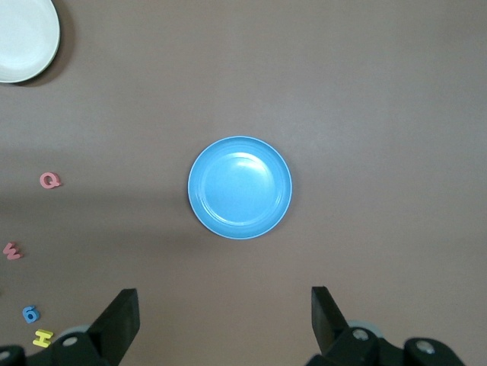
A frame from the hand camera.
lateral/vertical alignment correction for the blue plate at (x=239, y=182)
Measure in cm.
Answer:
0.3 cm to the right and 1.5 cm up
How far forward along the tool axis does the blue plate at (x=239, y=182) sit relative to the gripper's fingertips, in cm?
Answer:
41.5 cm
